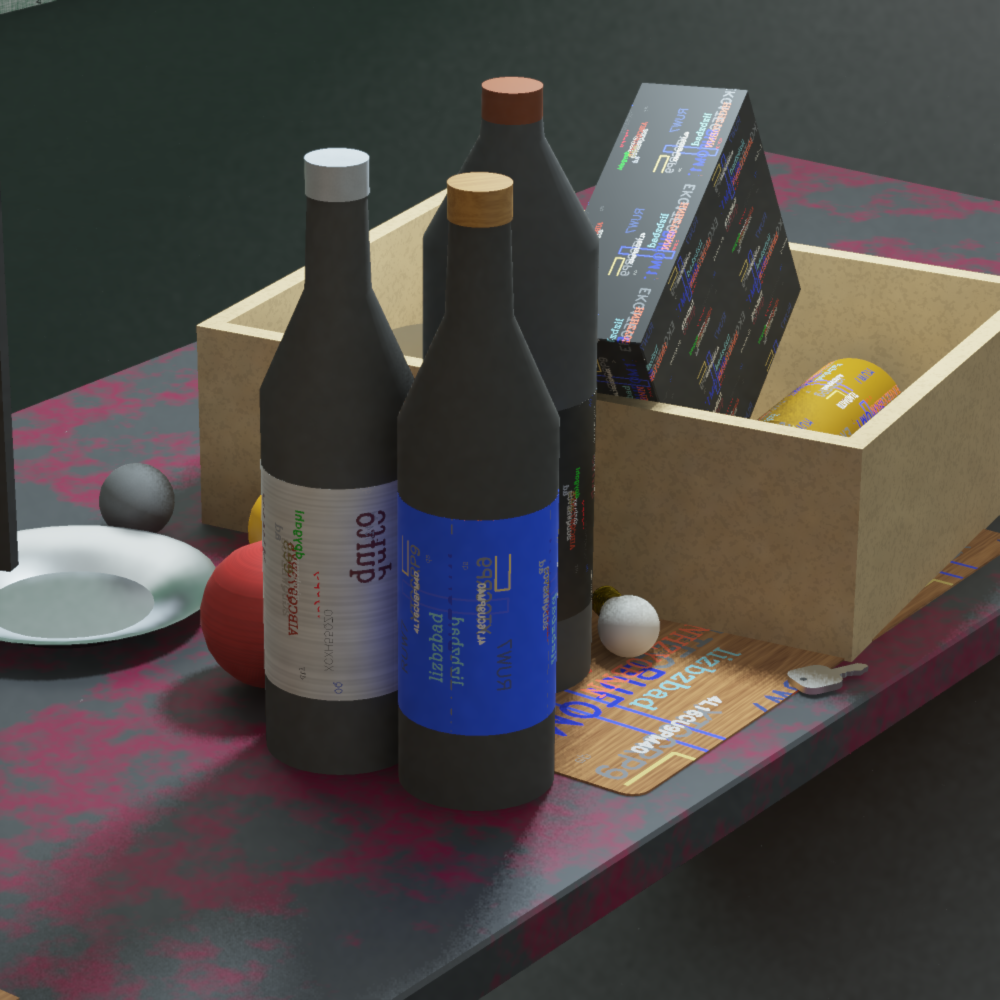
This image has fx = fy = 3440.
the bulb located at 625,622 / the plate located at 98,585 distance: 0.3 m
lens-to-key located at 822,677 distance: 1.8 m
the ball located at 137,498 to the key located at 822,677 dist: 0.4 m
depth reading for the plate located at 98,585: 1.9 m
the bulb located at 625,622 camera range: 1.8 m
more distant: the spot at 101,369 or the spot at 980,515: The spot at 101,369
